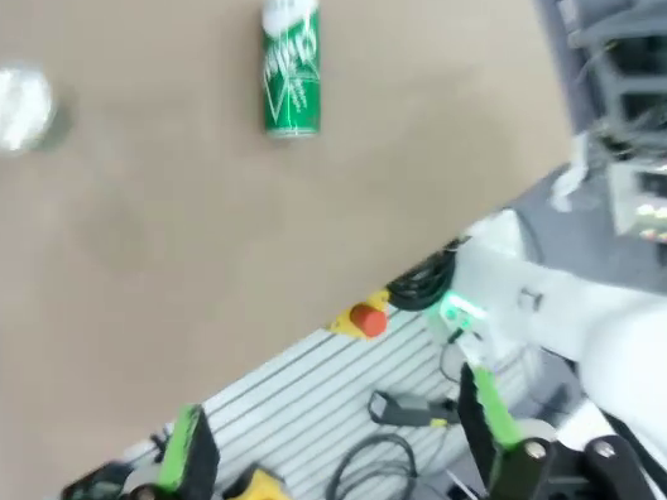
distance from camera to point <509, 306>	631 millimeters
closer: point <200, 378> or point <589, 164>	point <200, 378>
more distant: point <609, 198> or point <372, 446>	point <609, 198>
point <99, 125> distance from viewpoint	355 millimeters
